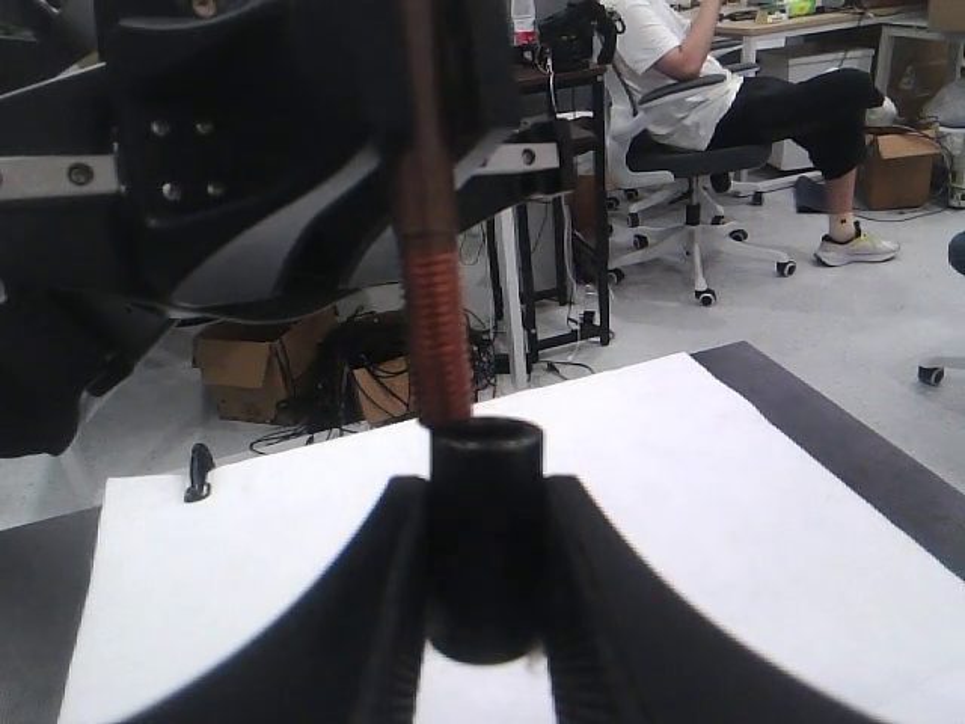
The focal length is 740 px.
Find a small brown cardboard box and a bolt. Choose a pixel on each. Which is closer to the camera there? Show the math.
Small brown cardboard box: pixel (896, 172), depth ≈ 285.0 cm
Bolt: pixel (79, 174), depth ≈ 14.6 cm
Comparison: 14.6 < 285.0
Closer to the camera: bolt
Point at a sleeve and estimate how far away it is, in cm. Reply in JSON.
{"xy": [649, 38], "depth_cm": 216.3}
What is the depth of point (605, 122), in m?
2.319
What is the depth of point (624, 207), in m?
3.150
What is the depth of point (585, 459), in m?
0.669
